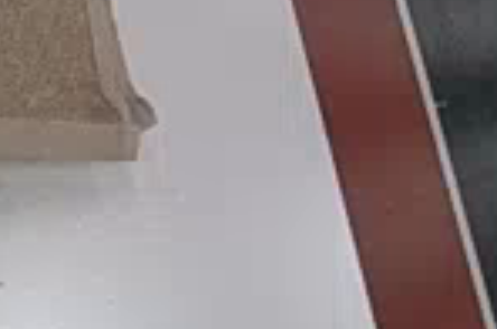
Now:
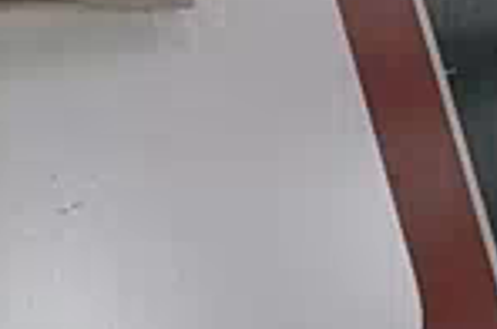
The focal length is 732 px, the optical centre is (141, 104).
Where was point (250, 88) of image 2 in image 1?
[205, 150]
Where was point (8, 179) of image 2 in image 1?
out of view
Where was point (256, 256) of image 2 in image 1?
out of view
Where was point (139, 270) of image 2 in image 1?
out of view
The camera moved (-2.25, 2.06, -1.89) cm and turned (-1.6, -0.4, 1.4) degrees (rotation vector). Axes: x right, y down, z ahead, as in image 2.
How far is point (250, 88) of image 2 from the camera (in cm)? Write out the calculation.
Same point in image 1: (205, 150)
Lens distortion: small
Corrected for the turn = (205, 150) rotated by (1.6, 0.4, -1.4) degrees = (211, 128)
Shift in y = 128 − 88 = 40 px
Pixels from centre = 128 − 104 = 24 px
Depth = (focal length × move down − pixels from centre × move ahead) ÷ shift = (732 × 2.06 − 24 × (-1.89)) ÷ 40 = (1507.92 − (-45.36)) ÷ 40 = 1553.28 ÷ 40 = 38.8 cm
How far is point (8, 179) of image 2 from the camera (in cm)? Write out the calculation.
Same point in image 1: out of view, so can't triangulate
Depth by eye ≈ 27.1 cm
